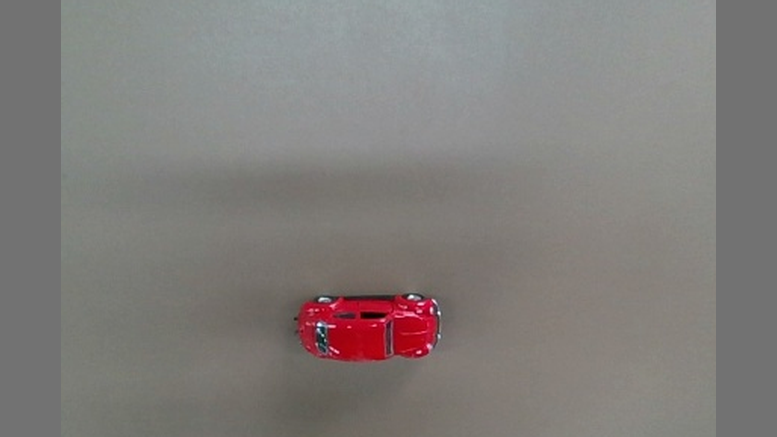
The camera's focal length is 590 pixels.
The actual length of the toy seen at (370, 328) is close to 10.3 cm.
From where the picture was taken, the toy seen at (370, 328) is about 40.7 cm away.
